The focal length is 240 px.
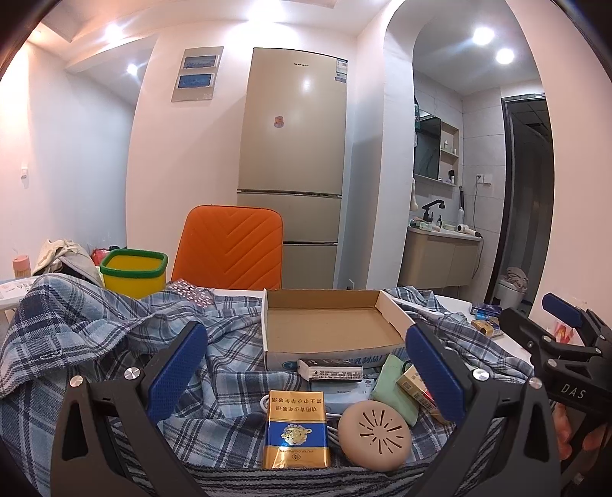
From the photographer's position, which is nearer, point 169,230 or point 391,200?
point 391,200

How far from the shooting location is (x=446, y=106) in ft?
5.346

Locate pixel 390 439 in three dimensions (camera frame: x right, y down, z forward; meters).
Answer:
(0.080, 0.171, 0.158)

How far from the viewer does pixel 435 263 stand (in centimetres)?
146.7

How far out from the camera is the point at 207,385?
0.214 meters

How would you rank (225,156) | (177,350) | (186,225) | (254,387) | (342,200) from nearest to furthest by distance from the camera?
(177,350) → (254,387) → (186,225) → (225,156) → (342,200)

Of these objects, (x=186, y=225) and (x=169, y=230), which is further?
(x=169, y=230)

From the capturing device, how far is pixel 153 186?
4.486ft

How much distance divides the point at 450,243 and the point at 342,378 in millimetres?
1590

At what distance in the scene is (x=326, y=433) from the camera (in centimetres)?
16.3

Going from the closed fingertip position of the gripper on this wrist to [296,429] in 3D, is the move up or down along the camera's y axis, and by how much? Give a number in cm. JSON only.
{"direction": "down", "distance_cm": 11.7}

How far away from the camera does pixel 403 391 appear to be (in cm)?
22.0

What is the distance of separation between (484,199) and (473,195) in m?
0.135

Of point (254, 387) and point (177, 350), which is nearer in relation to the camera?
point (177, 350)

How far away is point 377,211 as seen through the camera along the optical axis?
4.259 ft

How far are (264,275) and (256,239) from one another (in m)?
0.110

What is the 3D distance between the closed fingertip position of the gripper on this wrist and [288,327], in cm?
26.9

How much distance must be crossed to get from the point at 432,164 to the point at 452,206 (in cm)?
48.6

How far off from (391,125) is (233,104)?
1057 mm

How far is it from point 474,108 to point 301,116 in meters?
1.918

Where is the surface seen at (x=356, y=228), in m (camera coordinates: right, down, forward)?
(0.352, -0.179, 1.565)

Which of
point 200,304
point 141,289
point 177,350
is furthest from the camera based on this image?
point 200,304

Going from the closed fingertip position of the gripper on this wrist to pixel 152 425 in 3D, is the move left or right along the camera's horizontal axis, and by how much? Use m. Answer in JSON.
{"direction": "left", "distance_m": 0.042}

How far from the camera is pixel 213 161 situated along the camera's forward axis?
4.674 ft

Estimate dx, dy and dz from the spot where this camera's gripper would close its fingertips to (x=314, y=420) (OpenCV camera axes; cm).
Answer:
(0.9, 11.3, 4.2)

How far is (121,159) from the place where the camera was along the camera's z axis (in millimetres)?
2323

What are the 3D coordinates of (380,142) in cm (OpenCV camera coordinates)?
(44.5, -66.3, 121.4)
